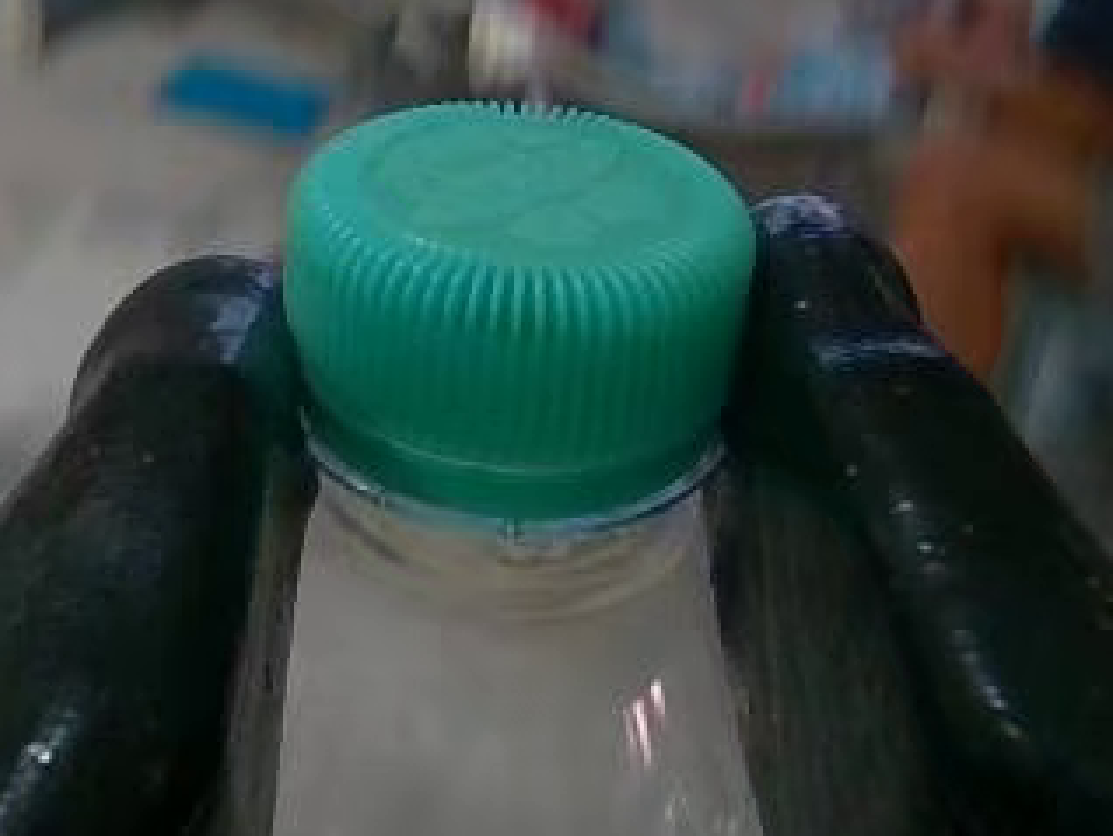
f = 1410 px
**Question:** What gripper opening do I need for the green ribbed cap? I need it in cm.
**Answer:** 2.7

